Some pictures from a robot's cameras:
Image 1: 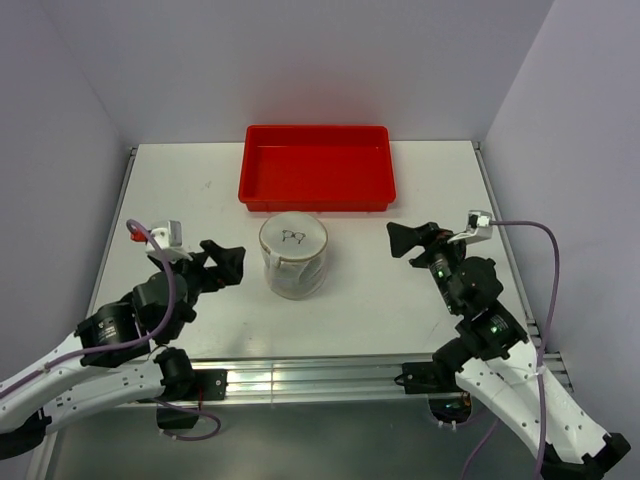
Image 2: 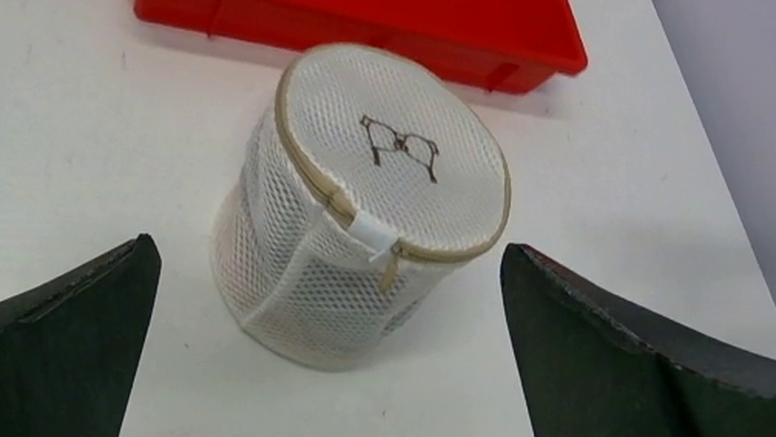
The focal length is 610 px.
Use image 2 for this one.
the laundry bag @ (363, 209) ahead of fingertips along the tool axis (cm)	10.4
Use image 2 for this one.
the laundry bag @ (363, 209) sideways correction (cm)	right by 1.0
